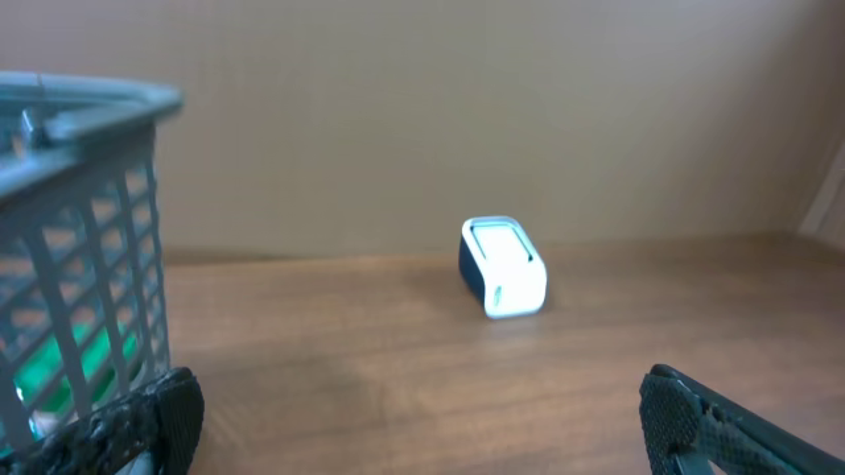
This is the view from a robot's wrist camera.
What's the range from the camera to the grey basket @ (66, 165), in millimetres? -> 168
how much left or right till im lined up with the grey basket
In millimetres, please. Count right as positive. -> -141
